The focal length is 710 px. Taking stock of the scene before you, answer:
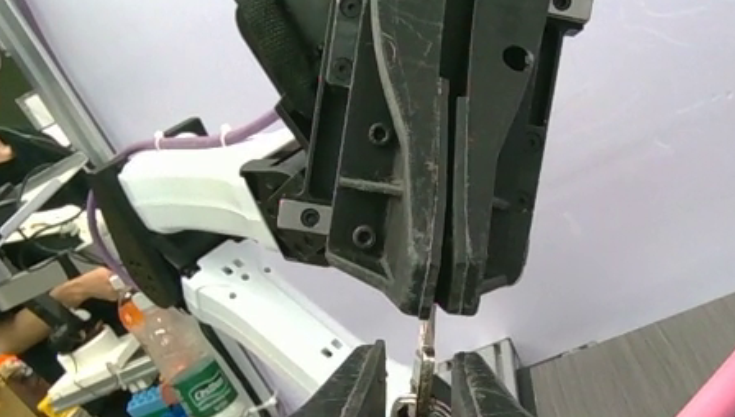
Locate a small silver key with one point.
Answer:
[427,345]

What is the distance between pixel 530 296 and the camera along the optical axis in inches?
30.97

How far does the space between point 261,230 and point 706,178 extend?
507 millimetres

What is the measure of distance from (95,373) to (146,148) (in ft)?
3.188

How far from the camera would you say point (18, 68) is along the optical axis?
75.8cm

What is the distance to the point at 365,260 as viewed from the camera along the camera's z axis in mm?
198

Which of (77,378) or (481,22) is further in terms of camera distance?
(77,378)

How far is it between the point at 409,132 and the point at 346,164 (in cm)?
4.2

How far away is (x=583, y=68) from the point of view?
2.292ft

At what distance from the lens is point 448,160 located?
0.165 meters

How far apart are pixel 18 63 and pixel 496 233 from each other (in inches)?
26.67

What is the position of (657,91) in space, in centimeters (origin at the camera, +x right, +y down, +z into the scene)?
(28.7, -11.6, 69.5)

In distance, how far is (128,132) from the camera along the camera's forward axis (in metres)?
0.775

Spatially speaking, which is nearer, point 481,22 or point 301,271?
point 481,22

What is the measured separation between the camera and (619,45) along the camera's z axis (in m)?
0.687

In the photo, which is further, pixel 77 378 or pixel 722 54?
pixel 77 378

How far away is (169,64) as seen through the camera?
744 mm

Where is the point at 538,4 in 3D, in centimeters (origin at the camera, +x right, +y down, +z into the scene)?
(4.7, -5.5, 19.7)
